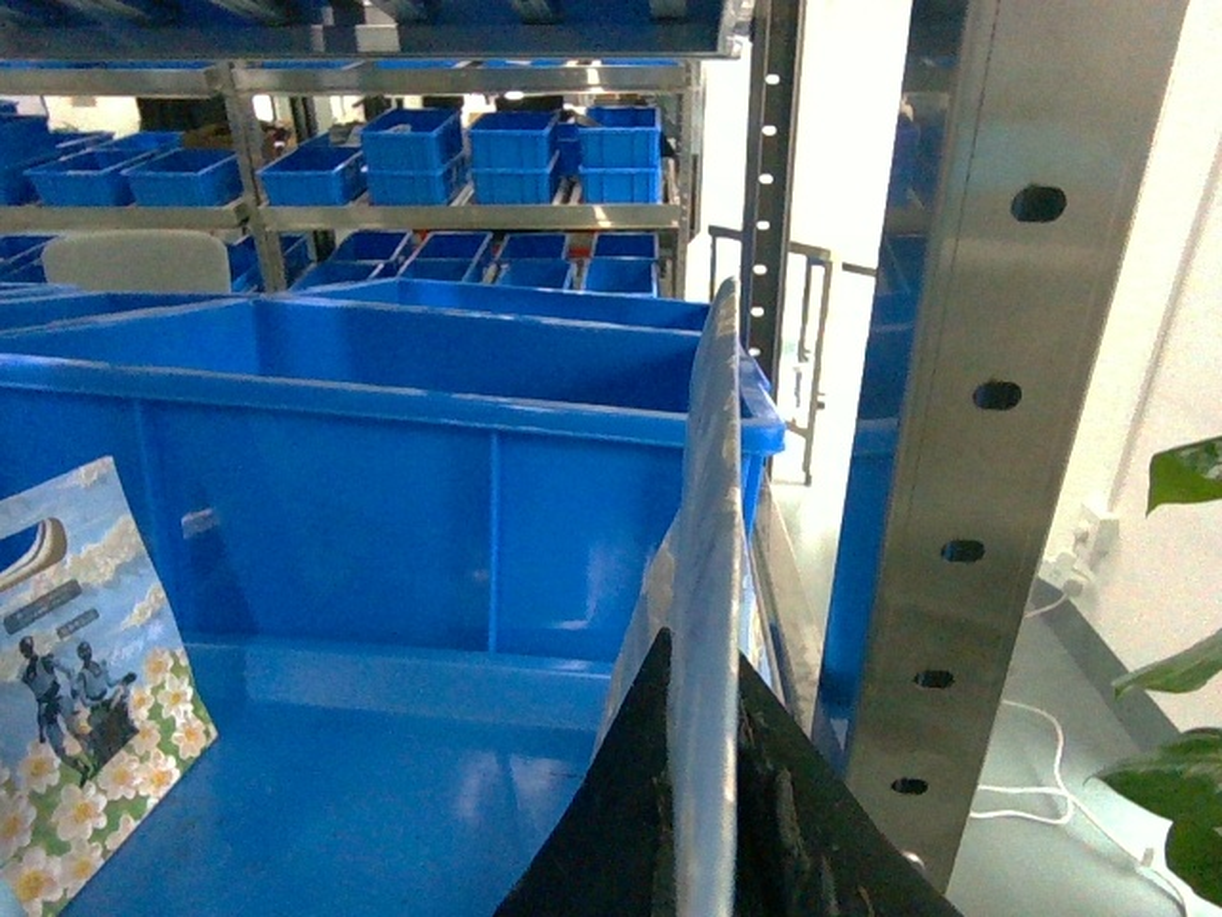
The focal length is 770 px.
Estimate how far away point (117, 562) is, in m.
0.35
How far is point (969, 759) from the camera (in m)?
0.27
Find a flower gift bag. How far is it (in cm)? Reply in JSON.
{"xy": [104, 717], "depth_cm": 33.6}
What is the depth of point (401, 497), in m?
0.41
